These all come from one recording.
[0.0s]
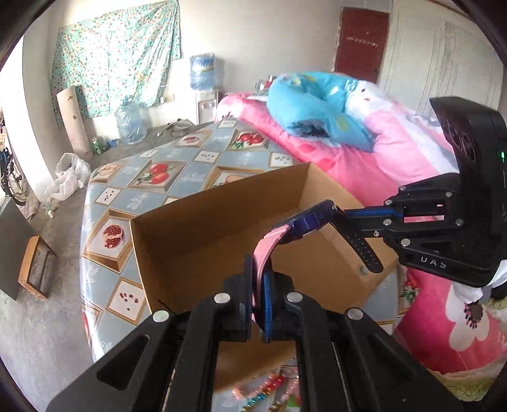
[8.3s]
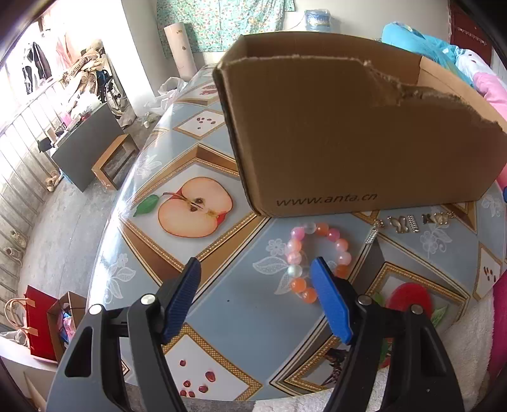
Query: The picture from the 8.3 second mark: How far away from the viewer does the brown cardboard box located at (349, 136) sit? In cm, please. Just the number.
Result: 8.8
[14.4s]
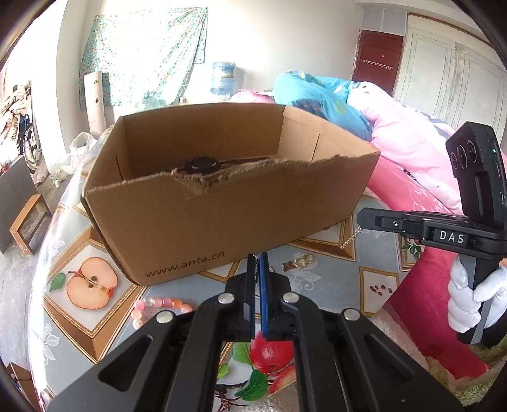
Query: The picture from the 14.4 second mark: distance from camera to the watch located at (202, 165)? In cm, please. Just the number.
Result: 30.3
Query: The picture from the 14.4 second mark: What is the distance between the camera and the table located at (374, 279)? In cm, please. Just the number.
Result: 19.5
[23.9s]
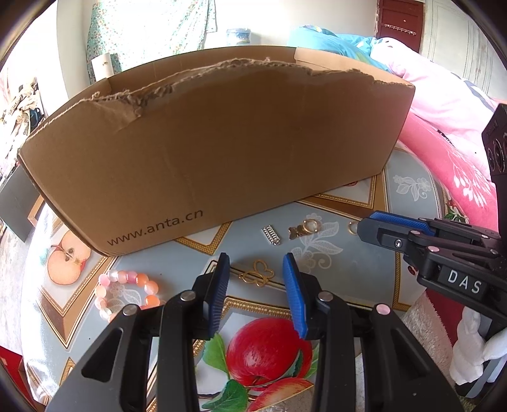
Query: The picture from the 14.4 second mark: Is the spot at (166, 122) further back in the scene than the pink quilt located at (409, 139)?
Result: no
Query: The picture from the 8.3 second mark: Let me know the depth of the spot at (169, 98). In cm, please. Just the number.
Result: 123.9
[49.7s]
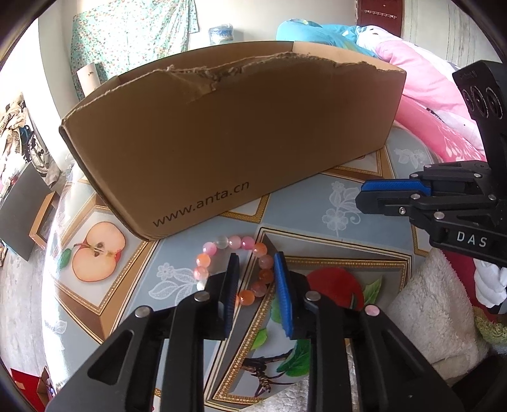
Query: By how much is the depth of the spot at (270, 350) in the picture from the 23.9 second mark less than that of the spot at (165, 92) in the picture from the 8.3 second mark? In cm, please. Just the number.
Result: 121.8
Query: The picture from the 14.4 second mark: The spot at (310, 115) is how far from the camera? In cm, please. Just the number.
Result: 28.8
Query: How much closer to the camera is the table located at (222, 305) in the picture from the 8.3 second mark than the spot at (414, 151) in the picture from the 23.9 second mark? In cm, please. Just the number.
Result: 10.1
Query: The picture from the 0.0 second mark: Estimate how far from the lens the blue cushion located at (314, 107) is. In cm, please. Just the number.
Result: 47.3
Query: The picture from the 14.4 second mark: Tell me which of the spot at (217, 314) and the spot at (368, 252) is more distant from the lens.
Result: spot at (368, 252)
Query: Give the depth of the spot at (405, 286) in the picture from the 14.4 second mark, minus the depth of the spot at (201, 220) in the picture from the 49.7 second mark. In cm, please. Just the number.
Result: 3.9
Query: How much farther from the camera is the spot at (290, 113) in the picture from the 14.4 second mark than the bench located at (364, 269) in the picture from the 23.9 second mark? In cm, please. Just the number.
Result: 20.2
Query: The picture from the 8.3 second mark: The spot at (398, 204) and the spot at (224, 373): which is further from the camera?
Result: spot at (398, 204)
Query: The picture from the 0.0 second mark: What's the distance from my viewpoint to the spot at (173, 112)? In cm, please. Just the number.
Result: 171.8
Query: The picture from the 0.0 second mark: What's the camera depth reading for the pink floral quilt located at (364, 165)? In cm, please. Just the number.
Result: 50.7
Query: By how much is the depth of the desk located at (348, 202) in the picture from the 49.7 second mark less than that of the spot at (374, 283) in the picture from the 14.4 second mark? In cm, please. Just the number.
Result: 3.5
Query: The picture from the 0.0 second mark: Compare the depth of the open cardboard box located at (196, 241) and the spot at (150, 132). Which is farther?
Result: spot at (150, 132)
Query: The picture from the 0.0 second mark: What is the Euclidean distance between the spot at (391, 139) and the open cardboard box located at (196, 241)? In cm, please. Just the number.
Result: 57.2
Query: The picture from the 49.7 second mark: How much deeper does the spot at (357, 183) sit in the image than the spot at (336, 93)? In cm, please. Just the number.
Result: 5.9
